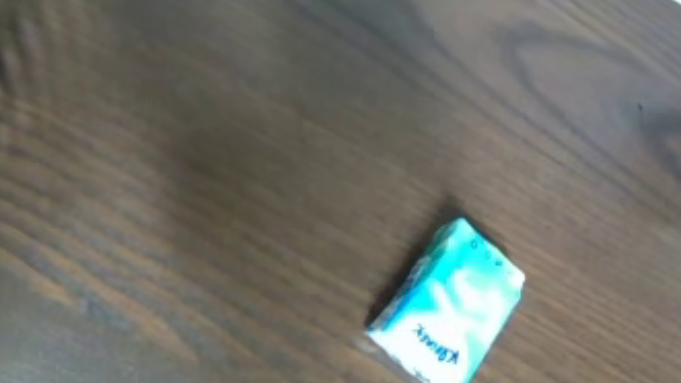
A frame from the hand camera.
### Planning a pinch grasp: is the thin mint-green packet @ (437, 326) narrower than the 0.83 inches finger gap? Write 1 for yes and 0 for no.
0

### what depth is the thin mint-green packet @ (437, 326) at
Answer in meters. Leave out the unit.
0.328

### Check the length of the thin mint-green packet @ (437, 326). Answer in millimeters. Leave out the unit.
77

